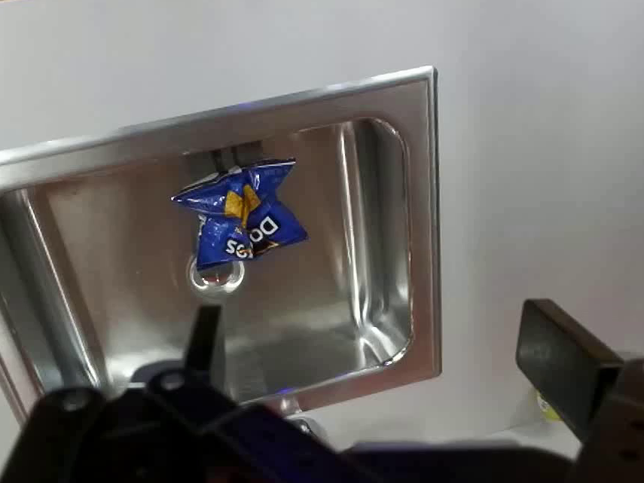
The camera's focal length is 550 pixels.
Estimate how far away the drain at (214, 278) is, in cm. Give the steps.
True size ≈ 6.5 cm
Edges: (188, 276), (241, 281)
Size in pixels = sqrt((241 - 188)^2 + (281 - 276)^2) = 53 px
Distance = focal length * true size / size in pixels = 550 * 6.5 / 53 = 67.5 cm
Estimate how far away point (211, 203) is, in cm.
57.3
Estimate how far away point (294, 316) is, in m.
0.718
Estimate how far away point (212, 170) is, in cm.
61.5
